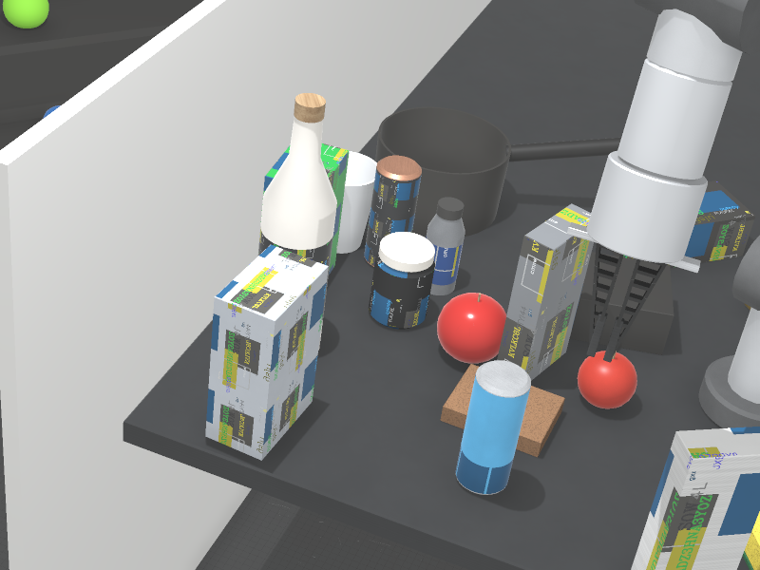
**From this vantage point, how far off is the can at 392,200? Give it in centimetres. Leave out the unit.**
158

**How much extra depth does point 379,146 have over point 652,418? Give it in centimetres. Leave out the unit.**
24

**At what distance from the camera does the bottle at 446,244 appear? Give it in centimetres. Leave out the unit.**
158

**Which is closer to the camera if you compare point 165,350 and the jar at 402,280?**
jar at 402,280

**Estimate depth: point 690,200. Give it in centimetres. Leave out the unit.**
103

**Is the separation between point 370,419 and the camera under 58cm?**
no

